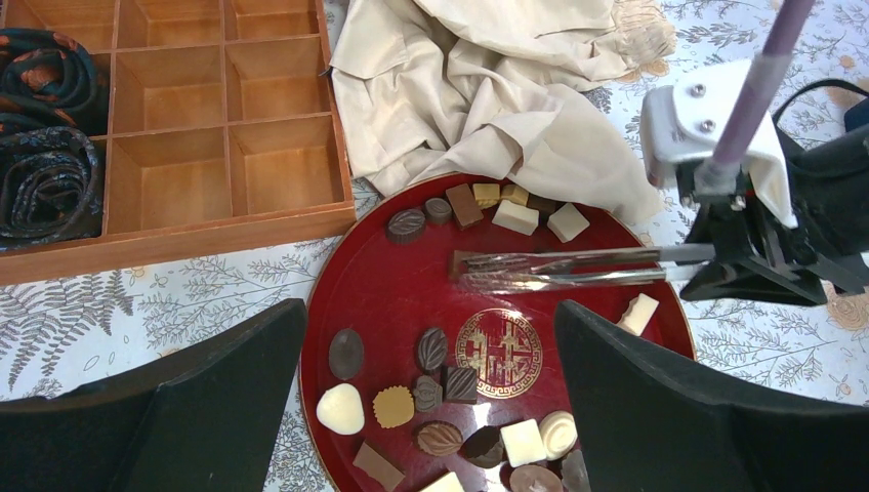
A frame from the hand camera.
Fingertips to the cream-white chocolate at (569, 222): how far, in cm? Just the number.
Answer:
25.9
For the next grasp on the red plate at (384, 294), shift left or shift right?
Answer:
left
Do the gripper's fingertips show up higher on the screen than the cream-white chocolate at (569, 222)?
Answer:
no
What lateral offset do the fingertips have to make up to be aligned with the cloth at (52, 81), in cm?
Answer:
left 27.9
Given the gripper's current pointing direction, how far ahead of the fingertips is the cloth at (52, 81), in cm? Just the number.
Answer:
21.7
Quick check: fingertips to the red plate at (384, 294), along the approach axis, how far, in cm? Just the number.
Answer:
11.8
